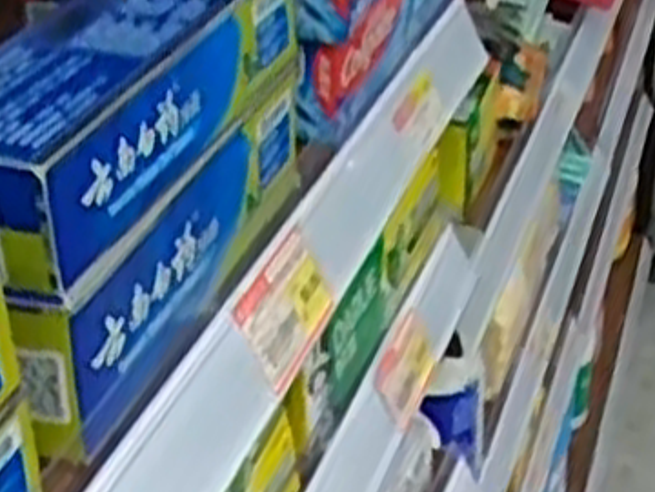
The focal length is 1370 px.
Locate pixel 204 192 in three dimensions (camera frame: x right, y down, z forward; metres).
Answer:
(-0.042, -0.018, 0.475)

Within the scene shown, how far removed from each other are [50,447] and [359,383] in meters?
0.325

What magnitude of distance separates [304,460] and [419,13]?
24.4cm

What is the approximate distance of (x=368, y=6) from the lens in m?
0.638

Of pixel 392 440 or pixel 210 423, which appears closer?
pixel 210 423

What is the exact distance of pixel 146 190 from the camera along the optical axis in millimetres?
430

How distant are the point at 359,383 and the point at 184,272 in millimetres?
270

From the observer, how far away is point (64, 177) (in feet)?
1.267

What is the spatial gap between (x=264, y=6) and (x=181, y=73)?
2.92 inches

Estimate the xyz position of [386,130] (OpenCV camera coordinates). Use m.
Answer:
(0.029, -0.057, 0.678)

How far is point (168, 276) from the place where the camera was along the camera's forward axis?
45.2 cm

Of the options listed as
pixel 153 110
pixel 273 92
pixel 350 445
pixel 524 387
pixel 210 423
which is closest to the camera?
pixel 153 110

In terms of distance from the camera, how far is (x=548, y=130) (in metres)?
1.425

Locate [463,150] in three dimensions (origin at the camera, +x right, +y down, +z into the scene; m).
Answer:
(0.100, -0.071, 1.015)

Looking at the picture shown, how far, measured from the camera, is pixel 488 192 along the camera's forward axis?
1.123 metres

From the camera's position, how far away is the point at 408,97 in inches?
27.50

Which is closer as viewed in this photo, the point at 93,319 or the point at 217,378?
the point at 93,319

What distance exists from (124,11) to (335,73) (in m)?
0.148

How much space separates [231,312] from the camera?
19.59 inches

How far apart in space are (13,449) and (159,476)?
0.085 metres

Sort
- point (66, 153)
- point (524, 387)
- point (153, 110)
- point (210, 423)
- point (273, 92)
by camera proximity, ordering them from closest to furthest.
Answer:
point (66, 153)
point (153, 110)
point (210, 423)
point (273, 92)
point (524, 387)

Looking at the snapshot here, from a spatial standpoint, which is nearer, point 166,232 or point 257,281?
point 166,232

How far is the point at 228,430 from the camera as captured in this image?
48.4 centimetres
